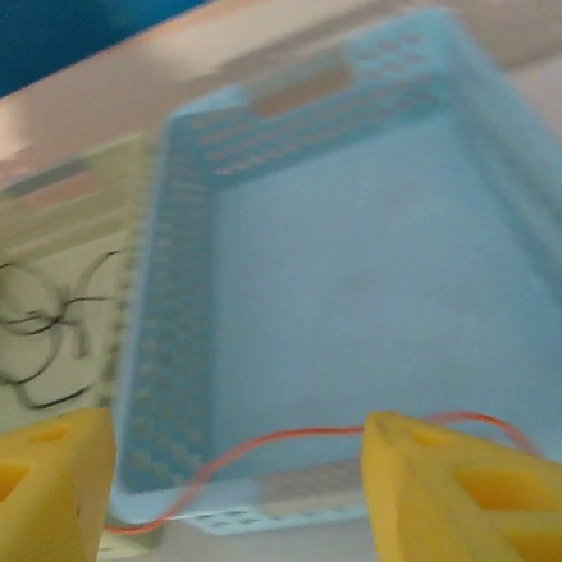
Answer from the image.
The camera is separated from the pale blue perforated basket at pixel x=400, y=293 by 11.5 inches.
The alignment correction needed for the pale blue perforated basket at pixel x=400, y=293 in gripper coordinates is 3.8 inches right and 3.1 inches down.
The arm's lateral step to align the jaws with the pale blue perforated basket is 3.8 inches right.
